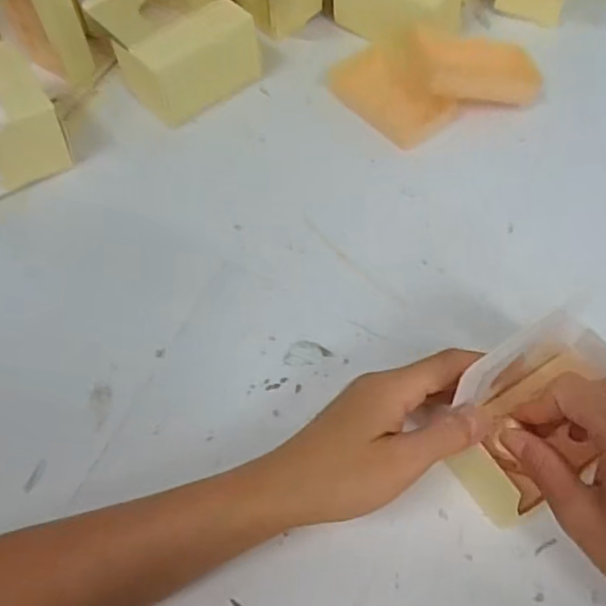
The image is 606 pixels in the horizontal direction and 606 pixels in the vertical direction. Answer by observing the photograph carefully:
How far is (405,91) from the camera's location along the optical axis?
529mm

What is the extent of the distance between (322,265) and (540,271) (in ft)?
0.51

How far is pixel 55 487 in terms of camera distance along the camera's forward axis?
382 millimetres

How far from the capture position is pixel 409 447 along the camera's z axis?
0.990ft

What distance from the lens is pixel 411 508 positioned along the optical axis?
0.36m

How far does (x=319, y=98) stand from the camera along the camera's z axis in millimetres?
544

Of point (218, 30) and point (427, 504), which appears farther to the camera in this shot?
point (218, 30)

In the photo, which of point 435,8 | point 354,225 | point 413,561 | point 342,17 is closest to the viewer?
point 413,561

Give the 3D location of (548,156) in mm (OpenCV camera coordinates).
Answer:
(196, -117, 501)

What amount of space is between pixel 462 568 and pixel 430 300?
17.2cm

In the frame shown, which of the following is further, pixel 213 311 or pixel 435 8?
pixel 435 8

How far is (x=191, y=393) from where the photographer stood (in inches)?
16.20

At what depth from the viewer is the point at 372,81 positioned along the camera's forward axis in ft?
1.78

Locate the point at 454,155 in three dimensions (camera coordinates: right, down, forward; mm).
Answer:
(121, -118, 503)

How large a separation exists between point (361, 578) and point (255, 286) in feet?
0.67

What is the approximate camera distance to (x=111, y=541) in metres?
0.30

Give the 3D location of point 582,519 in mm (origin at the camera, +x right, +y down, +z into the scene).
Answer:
(128, 99, 286)

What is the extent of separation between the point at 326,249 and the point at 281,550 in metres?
0.21

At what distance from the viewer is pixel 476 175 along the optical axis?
0.49 metres

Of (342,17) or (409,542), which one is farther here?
(342,17)

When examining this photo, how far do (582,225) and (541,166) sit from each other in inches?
2.42

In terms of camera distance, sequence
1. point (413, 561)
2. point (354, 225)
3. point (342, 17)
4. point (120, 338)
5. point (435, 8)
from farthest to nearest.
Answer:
point (342, 17)
point (435, 8)
point (354, 225)
point (120, 338)
point (413, 561)

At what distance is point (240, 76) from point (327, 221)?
15.4 cm
